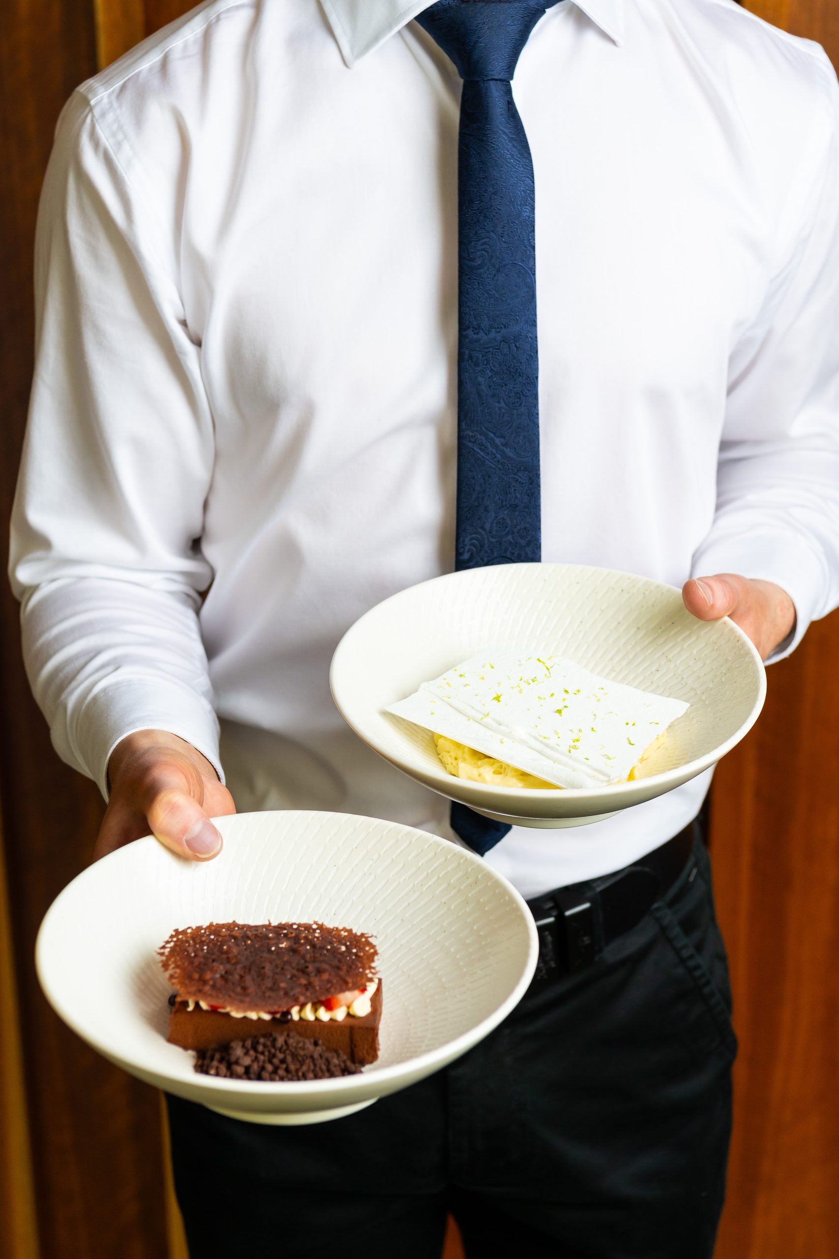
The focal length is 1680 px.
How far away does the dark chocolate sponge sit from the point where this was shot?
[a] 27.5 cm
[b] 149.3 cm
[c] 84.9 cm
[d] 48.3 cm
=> [c] 84.9 cm
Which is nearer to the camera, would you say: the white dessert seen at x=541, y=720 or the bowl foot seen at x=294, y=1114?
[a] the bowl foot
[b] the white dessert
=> [a] the bowl foot
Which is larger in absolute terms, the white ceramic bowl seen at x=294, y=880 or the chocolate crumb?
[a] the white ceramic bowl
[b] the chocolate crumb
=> [a] the white ceramic bowl
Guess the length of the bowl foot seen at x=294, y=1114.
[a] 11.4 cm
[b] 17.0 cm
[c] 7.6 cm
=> [c] 7.6 cm
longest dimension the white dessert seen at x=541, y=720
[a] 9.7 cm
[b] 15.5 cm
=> [b] 15.5 cm
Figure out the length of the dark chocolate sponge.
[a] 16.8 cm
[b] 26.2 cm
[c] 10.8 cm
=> [c] 10.8 cm
